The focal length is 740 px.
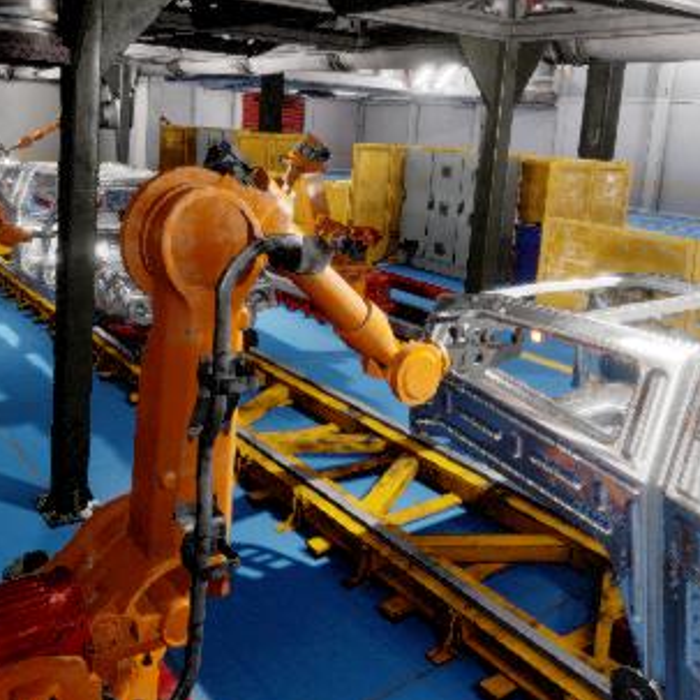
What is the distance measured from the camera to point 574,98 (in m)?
29.7

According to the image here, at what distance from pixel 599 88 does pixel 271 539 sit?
1066 centimetres

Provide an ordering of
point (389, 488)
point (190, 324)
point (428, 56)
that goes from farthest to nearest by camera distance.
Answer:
point (428, 56)
point (389, 488)
point (190, 324)

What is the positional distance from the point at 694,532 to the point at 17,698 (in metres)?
2.25

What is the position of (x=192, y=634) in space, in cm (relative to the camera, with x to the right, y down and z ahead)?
(-46, 79, 224)

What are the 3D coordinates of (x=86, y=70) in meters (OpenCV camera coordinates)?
(-1.54, -1.64, 3.97)

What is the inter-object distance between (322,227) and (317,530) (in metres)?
5.11

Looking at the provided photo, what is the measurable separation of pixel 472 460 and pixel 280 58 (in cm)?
576

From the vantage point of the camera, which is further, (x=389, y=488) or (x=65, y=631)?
(x=389, y=488)

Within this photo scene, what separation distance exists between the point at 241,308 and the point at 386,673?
2535 millimetres

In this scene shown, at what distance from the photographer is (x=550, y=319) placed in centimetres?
339

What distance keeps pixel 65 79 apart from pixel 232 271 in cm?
283

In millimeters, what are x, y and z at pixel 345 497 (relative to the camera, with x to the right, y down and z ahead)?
(-68, 903, 5053)

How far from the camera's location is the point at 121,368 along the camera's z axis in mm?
7188

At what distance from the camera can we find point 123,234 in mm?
1952

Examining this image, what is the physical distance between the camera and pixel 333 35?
756 cm

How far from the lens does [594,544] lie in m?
4.93

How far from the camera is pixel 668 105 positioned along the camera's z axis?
88.8 ft

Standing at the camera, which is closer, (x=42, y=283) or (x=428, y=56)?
(x=428, y=56)

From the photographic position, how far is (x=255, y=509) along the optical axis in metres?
5.21

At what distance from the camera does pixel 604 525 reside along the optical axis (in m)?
3.19

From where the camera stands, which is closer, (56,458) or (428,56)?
(56,458)

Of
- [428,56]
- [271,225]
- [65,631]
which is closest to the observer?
[65,631]
